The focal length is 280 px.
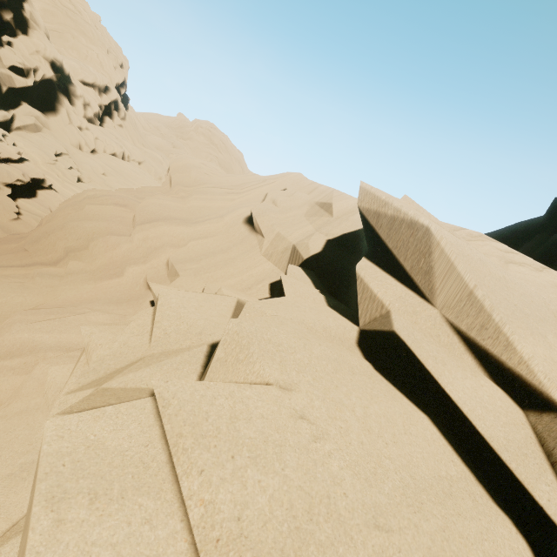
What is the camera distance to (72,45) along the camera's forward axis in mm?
33625

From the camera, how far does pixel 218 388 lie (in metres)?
0.88

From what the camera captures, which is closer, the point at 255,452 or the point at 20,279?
the point at 255,452

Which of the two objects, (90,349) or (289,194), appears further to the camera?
(289,194)

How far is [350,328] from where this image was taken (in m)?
1.82

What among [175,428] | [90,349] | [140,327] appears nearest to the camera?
[175,428]

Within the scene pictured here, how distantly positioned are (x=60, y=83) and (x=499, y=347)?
114 feet

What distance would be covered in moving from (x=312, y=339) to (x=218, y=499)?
94 cm

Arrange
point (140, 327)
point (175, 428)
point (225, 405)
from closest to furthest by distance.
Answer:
point (175, 428) → point (225, 405) → point (140, 327)

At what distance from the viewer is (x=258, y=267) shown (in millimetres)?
4590

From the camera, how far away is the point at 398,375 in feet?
5.17

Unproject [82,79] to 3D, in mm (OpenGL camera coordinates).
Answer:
(-20678, 20953, -29344)

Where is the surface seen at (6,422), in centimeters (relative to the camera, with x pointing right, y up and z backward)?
(-262, -139, -268)

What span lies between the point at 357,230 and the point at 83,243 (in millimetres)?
6337

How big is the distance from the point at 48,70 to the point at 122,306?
91.2 feet

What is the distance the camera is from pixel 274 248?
462 cm

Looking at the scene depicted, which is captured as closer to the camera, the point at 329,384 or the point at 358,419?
the point at 358,419

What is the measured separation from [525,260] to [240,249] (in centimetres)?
407

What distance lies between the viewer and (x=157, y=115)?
2350 inches

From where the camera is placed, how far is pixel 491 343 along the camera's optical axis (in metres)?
1.39

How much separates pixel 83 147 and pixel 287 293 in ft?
107

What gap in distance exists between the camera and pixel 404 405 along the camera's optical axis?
1.35 metres

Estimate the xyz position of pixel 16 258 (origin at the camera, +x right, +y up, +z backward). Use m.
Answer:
(-6.15, 0.46, -6.55)
